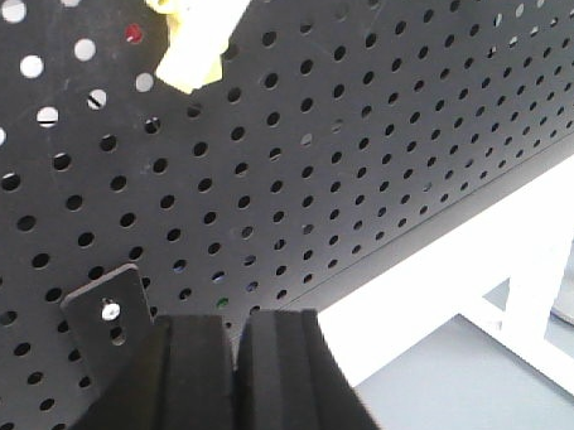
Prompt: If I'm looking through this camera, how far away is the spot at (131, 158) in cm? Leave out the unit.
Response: 20.3

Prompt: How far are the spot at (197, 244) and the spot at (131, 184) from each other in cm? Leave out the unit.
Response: 4.3

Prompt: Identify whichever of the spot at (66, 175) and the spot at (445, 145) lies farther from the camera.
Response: spot at (445, 145)

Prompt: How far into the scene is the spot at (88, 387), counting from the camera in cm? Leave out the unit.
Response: 24.2

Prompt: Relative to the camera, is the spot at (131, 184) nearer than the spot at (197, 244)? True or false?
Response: true

